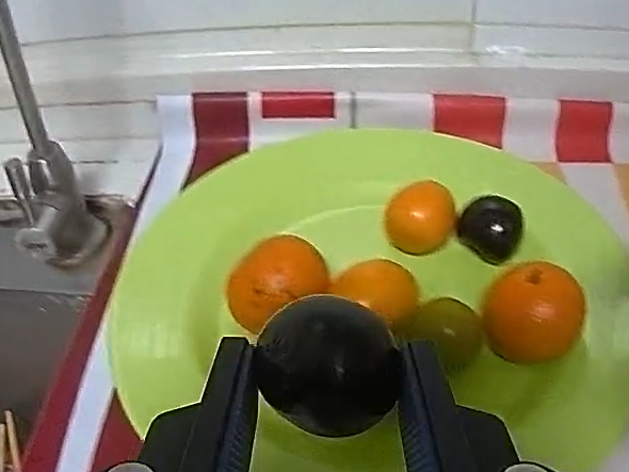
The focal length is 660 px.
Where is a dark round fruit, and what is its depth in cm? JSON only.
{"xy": [329, 365], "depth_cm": 11.1}
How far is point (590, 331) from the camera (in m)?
0.245
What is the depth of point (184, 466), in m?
0.084
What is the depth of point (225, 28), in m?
0.361
